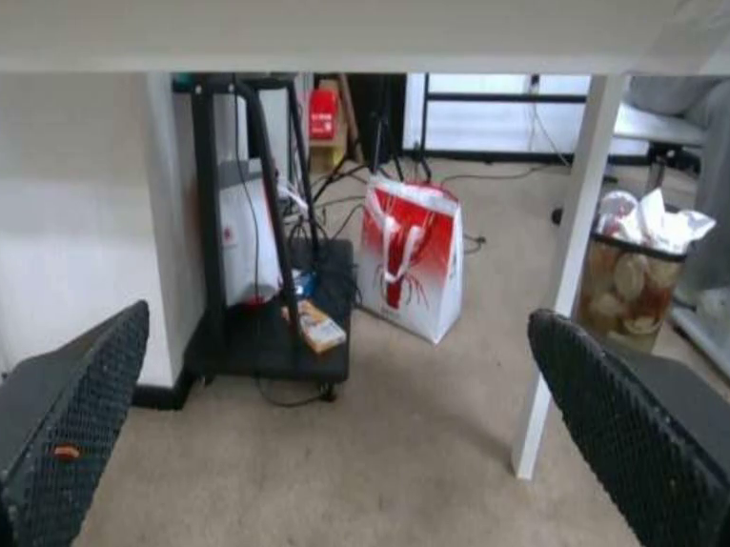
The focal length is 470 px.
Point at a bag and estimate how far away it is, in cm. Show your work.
Pixel: (412, 248)
Endpoints: (360, 255), (462, 265)
Apparent span = sqrt((462 - 360)^2 + (265 - 255)^2) = 102 px
Real span: about 30.9 cm
Distance = focal length * real span / apparent span = 470 * 30.9 / 102 = 142.4 cm
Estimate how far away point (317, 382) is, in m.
1.136
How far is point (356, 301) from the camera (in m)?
1.524
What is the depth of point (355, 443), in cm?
106.4
